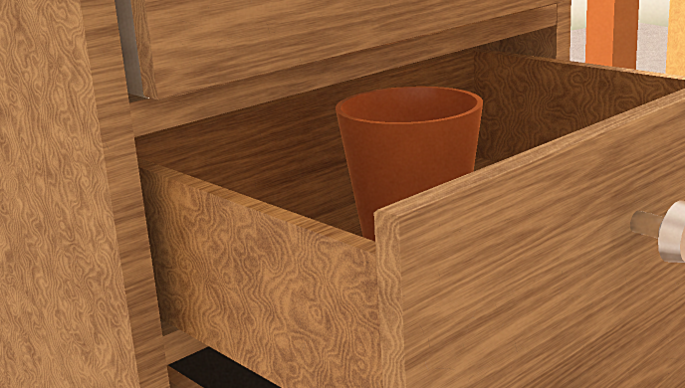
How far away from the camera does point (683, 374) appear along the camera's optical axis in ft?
1.889

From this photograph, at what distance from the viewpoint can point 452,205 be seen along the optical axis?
32.9 centimetres

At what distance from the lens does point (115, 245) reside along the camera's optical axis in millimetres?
424

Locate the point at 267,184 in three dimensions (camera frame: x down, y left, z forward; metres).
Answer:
(-0.006, 0.044, 0.547)

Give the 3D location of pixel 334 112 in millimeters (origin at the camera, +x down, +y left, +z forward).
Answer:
(-49, 5, 570)

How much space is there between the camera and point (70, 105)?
419 millimetres

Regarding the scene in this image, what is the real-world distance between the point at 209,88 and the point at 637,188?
0.647 ft

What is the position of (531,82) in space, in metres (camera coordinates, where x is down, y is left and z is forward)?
(-0.074, -0.125, 0.618)

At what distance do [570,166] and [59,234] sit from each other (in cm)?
25.3

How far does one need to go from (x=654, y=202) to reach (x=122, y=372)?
0.266 metres

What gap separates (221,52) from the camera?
0.424 metres

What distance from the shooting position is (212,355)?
1.802 feet

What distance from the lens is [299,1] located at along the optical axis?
0.448 meters

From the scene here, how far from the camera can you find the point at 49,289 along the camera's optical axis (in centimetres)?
50.0

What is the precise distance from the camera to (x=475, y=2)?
0.535m
